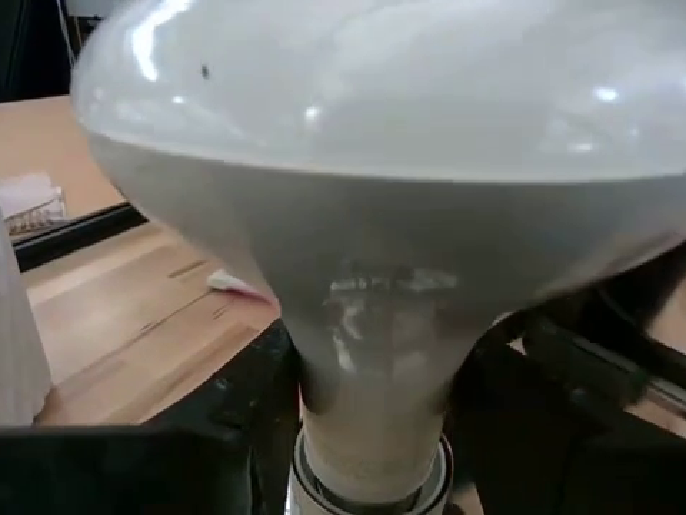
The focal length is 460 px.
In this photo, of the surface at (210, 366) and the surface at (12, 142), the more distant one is the surface at (12, 142).
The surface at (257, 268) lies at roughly 0.069 metres from the camera.
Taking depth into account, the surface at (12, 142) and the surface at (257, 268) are 0.820 metres apart.
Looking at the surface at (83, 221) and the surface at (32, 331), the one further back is the surface at (83, 221).
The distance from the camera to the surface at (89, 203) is 0.491 metres.
